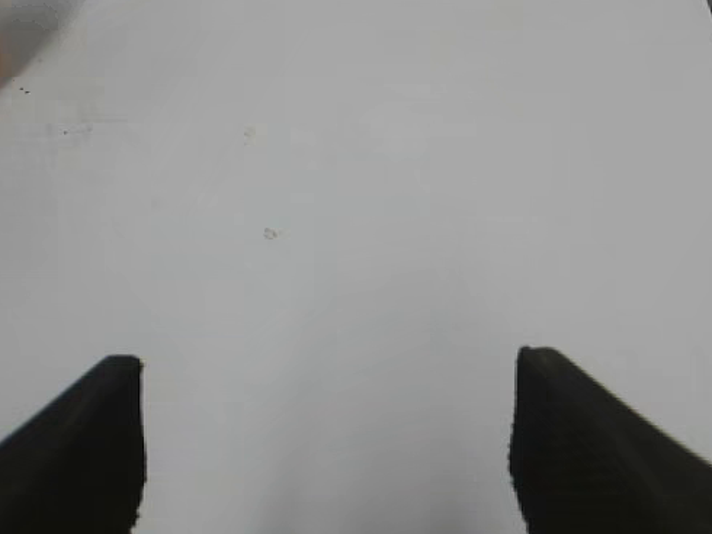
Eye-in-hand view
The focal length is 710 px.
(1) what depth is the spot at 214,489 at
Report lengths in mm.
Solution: It's about 331 millimetres away.
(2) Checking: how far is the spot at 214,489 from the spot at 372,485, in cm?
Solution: Around 7.4 centimetres.
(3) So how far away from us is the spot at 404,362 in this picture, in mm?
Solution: Its depth is about 381 millimetres.
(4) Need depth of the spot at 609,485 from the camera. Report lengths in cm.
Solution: That's 8.7 centimetres.
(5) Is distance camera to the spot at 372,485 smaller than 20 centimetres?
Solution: no
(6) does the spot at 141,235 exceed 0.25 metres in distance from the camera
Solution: yes
